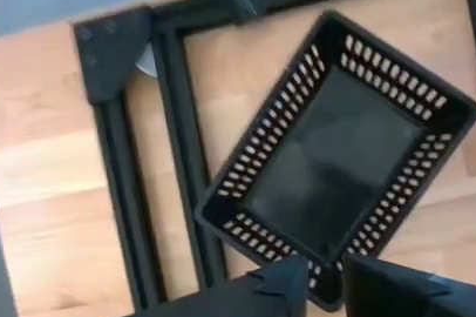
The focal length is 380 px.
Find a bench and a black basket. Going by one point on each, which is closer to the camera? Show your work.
Bench: pixel (39, 197), depth ≈ 32.4 cm
Black basket: pixel (334, 155), depth ≈ 29.1 cm
Compare the depths: 29.1 < 32.4
Answer: black basket
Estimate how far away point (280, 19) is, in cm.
29.0
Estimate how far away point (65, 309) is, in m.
0.329
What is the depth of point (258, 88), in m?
0.297
